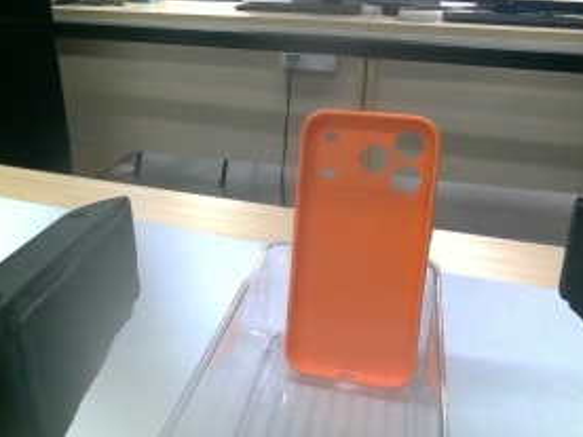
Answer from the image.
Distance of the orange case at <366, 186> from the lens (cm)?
About 25.5 centimeters.
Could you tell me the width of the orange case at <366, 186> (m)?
About 0.075 meters.
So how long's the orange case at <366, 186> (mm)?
About 153 millimeters.
